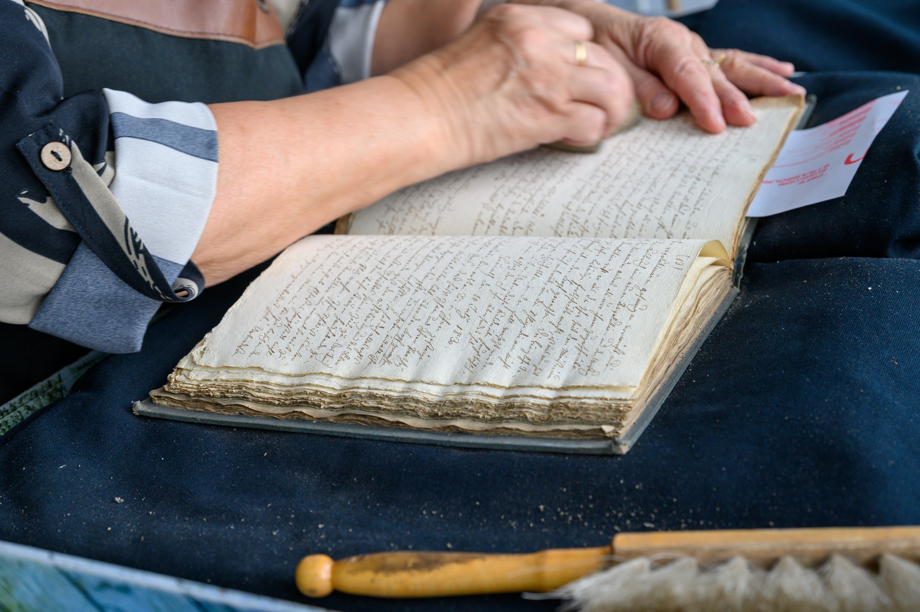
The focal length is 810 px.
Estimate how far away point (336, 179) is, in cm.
51.3
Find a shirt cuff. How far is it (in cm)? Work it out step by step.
Position in the image: (153, 211)
Opposite edges: (87, 345), (188, 104)
Span in the image = √((188 - 87)² + (345 - 104)²) = 261 px
True span ≈ 14.2 cm
Distance from the camera = focal length × true span / span in the image = 810 × 14.2 / 261 = 44.1 cm
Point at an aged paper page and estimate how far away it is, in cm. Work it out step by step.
Position in the image: (452, 313)
Opposite edges: (179, 364), (673, 298)
Span in the image = √((673 - 179)² + (364 - 298)²) = 498 px
True span ≈ 26.0 cm
Distance from the camera = focal length × true span / span in the image = 810 × 26.0 / 498 = 42.3 cm
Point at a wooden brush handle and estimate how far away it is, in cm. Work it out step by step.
Position in the image: (448, 573)
Opposite edges: (296, 579), (608, 562)
Span in the image = √((608 - 296)² + (579 - 562)²) = 312 px
True span ≈ 12.1 cm
Distance from the camera = focal length × true span / span in the image = 810 × 12.1 / 312 = 31.4 cm
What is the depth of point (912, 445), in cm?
33.7
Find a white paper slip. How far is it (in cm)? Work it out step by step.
Position in the image: (822, 159)
Opposite edges: (751, 216), (905, 91)
Span in the image = √((905 - 751)² + (216 - 91)²) = 198 px
True span ≈ 12.9 cm
Distance from the camera = focal length × true span / span in the image = 810 × 12.9 / 198 = 52.8 cm
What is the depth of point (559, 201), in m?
0.540
